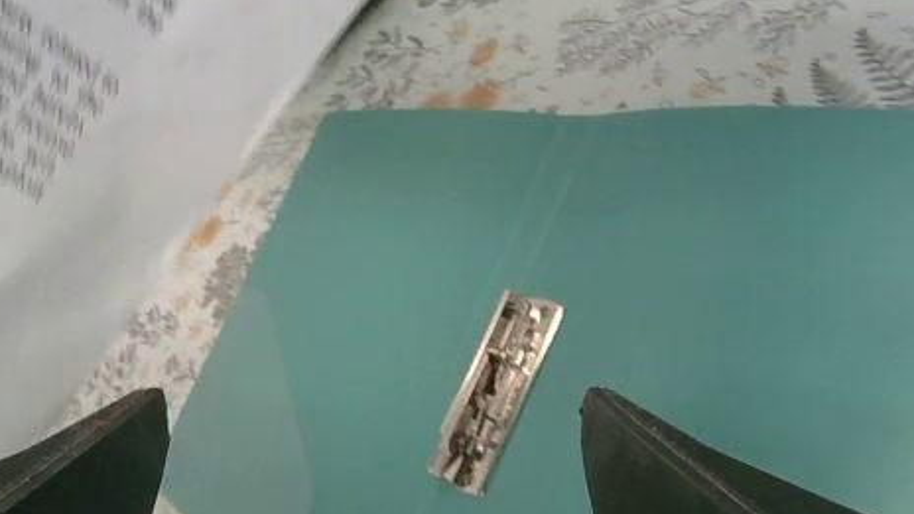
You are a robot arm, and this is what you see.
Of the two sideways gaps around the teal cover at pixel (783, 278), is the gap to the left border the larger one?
Yes.
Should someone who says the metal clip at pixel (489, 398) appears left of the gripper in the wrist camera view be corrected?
Yes.
